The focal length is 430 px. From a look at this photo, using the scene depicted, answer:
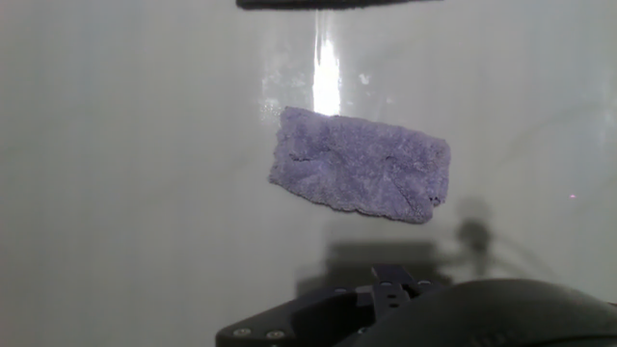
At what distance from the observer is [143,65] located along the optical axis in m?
0.405

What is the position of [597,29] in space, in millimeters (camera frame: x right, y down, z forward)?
(253, -130, 390)

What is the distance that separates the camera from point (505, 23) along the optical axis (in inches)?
15.47

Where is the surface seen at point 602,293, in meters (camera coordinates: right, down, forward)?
(0.260, 0.107, 0.395)

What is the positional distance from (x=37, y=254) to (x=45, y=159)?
90mm

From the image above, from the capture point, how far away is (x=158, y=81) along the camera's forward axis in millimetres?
405

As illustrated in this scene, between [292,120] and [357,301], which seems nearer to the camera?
[357,301]

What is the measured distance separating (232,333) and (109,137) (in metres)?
0.357

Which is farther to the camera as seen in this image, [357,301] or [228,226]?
[228,226]

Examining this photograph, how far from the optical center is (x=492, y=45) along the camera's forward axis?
1.292 feet

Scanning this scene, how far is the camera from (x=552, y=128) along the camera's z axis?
394mm

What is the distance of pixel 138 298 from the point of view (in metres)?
0.409

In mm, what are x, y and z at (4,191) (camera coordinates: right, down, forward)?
(-293, 15, 412)

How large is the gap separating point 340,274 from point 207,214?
135 mm

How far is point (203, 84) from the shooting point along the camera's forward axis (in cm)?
40.4

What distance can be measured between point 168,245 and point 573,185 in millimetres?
374

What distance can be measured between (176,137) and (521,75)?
31.8cm

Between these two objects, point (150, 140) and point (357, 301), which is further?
point (150, 140)

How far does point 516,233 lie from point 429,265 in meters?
0.083

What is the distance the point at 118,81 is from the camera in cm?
40.6

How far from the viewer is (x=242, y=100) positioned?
1.322 feet
